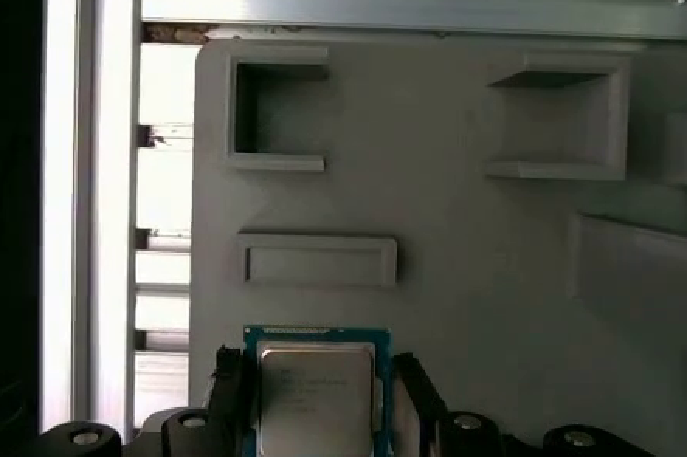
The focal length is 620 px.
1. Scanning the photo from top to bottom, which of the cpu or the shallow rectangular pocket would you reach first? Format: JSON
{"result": "the shallow rectangular pocket"}
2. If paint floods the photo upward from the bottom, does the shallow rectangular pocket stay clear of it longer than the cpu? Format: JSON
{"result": "yes"}
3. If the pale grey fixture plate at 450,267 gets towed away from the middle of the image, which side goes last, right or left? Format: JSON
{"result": "left"}
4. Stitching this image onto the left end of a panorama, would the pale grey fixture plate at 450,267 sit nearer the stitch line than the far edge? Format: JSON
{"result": "yes"}
